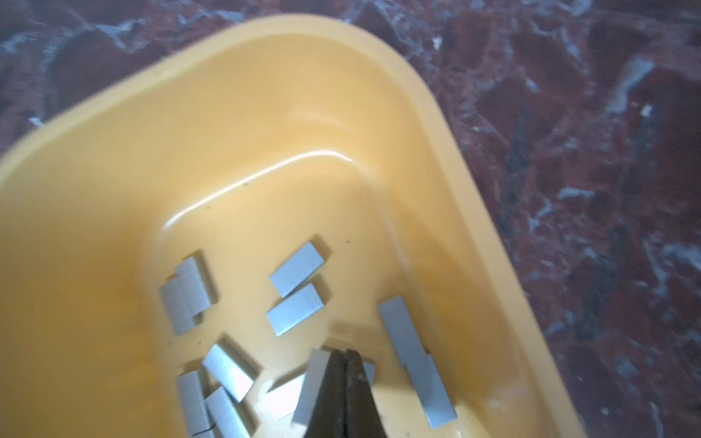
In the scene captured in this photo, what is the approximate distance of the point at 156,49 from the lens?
15.9 centimetres

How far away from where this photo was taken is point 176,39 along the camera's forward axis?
158 mm

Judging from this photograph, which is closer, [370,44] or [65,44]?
[370,44]

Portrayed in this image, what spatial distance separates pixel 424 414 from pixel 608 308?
0.309 feet

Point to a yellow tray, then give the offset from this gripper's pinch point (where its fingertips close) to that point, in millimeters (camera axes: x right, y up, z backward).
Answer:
(227, 49), offset (-34, 99, 19)

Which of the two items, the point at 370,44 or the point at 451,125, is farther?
the point at 451,125

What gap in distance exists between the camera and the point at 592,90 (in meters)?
0.120

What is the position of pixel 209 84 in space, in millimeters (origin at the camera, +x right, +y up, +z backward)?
(-45, 43, -84)

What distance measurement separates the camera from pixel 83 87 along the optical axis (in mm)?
165

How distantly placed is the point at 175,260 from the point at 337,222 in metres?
0.093

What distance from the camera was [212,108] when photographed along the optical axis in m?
0.093

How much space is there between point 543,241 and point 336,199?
10.1 cm

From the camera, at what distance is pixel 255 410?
0.124 metres

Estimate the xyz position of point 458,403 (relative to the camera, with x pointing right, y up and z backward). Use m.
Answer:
(0.053, -0.078, -0.112)

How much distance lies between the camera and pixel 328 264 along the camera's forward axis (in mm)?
126

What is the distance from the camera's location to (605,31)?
12.2 cm

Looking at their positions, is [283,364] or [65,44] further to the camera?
[65,44]

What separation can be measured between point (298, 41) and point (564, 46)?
0.453ft
